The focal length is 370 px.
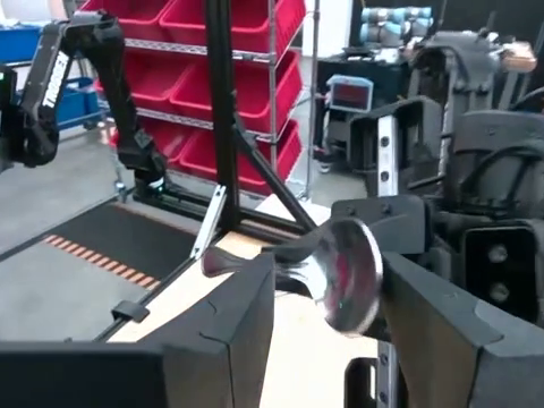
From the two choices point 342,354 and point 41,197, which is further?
point 41,197

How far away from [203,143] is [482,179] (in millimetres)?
1870

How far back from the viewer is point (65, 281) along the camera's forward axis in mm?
1927

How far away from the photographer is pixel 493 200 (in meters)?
0.21

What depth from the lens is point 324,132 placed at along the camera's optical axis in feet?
9.62

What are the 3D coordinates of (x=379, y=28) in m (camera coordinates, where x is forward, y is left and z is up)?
(2.864, -0.852, 1.389)

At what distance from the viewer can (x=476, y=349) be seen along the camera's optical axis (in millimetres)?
59

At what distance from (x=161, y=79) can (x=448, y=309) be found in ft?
6.81

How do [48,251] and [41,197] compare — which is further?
[41,197]

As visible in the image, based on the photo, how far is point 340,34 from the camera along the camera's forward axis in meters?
3.11

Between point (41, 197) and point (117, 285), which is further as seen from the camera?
point (41, 197)

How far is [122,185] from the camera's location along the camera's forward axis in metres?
2.62

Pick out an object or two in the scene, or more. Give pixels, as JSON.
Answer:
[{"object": "bowl", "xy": [346, 275]}]

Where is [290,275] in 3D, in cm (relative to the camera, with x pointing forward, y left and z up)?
(14.5, -0.8, -2.8)

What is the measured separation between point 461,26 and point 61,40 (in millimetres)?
3829

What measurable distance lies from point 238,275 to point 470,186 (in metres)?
0.19

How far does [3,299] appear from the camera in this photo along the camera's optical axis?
183.3 cm

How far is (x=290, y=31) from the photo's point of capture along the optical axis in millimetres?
1645
